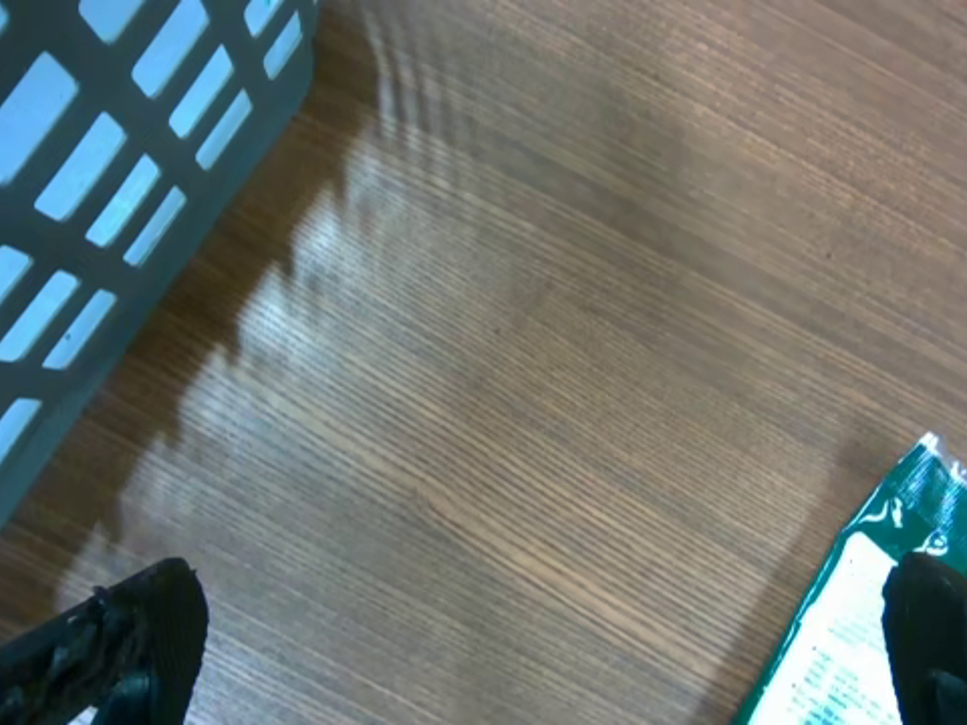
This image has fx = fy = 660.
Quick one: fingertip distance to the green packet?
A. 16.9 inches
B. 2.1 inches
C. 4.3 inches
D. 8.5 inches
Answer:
D
